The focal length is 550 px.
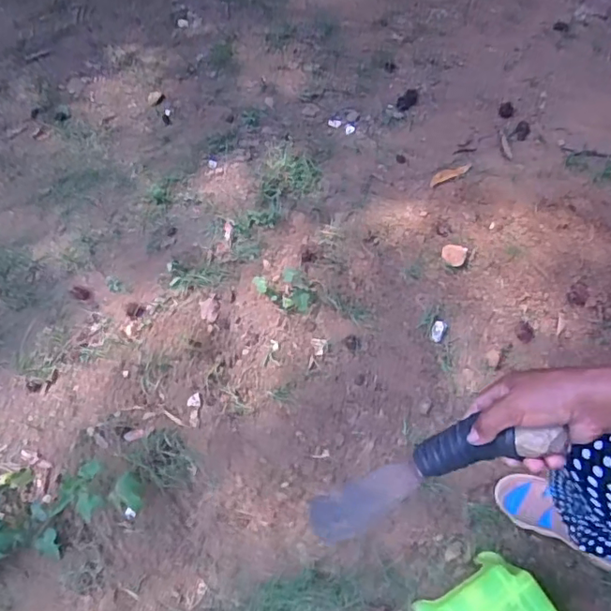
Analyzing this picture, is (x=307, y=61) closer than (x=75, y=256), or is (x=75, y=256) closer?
(x=75, y=256)

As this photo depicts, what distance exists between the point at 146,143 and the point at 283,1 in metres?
0.828

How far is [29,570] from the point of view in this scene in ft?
3.717

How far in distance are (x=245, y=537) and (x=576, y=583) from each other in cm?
66.7

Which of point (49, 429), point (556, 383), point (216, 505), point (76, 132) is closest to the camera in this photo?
point (556, 383)

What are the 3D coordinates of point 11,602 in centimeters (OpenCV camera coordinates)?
(-59.7, 60.3, 111.3)

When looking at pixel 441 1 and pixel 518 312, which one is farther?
pixel 441 1

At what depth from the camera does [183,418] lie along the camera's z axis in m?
1.286

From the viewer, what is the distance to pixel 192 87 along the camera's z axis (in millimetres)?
1941

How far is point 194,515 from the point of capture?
46.65 inches

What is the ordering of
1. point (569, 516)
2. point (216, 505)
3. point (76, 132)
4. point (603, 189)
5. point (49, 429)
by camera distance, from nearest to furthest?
point (569, 516), point (216, 505), point (49, 429), point (603, 189), point (76, 132)

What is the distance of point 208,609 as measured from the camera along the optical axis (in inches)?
42.96

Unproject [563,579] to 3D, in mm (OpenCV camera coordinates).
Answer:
(508, 540, 1078)

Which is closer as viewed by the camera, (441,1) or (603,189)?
(603,189)

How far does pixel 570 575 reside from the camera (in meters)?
1.083

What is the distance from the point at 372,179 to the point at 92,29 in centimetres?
129.5

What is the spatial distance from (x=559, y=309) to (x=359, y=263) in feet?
1.663

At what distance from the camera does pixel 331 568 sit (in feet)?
3.593

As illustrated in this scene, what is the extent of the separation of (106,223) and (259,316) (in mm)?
596

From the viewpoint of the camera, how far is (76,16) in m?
2.121

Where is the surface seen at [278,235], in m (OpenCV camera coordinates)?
(-0.077, -0.202, 1.588)

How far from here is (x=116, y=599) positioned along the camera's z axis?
110.8cm

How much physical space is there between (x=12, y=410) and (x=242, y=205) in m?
0.824
